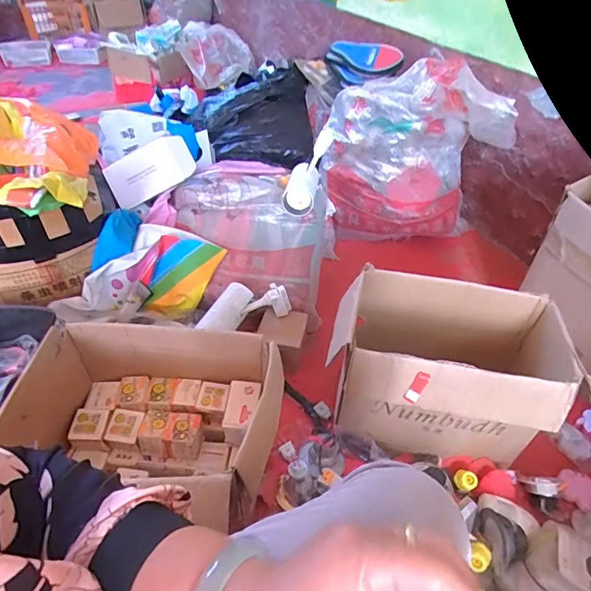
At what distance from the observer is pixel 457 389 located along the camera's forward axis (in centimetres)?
70.3

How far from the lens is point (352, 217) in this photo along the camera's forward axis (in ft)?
4.31

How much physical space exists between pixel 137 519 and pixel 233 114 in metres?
1.40

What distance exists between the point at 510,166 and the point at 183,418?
1.23 m

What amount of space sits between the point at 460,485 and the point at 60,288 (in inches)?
38.35

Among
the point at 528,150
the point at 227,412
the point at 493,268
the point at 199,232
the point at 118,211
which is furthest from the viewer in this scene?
the point at 493,268

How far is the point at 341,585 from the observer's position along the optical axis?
0.603ft

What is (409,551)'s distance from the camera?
0.19 m

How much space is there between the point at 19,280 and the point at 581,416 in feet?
4.31

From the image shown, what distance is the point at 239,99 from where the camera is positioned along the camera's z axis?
1.40 metres

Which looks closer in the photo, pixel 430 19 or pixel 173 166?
pixel 173 166

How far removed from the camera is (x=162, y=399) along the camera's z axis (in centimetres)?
74.4

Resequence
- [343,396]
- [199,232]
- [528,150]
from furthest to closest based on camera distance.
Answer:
1. [528,150]
2. [199,232]
3. [343,396]

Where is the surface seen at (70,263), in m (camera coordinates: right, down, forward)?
(-0.518, -0.075, 0.982)

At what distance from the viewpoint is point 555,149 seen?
122.4cm

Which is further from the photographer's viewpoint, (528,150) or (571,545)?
(528,150)

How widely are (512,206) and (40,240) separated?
138.1 centimetres

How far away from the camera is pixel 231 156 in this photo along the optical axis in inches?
57.56

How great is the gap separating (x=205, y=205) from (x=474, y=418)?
794mm

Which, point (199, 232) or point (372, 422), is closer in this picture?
point (372, 422)

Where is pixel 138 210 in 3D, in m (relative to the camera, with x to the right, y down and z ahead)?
(-0.422, -0.230, 1.153)

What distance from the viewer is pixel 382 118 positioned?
109.7 cm

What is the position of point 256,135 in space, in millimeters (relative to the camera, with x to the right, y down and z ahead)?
(-132, -537, 1432)
